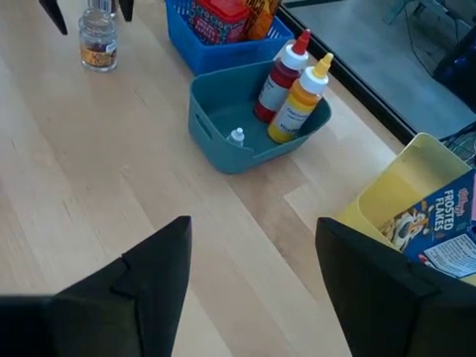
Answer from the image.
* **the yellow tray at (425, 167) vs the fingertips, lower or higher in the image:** higher
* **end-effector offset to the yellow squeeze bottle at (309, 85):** 0.073 meters to the right / 0.027 meters up / 0.249 meters forward
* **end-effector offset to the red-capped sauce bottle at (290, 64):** 0.056 meters to the right / 0.047 meters up / 0.273 meters forward
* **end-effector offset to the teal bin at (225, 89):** 0.014 meters to the left / 0.018 meters up / 0.292 meters forward
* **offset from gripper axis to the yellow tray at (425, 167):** 0.236 meters to the right / 0.074 meters down
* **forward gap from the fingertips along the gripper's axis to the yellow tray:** 0.283 meters
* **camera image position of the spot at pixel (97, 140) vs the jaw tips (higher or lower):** higher
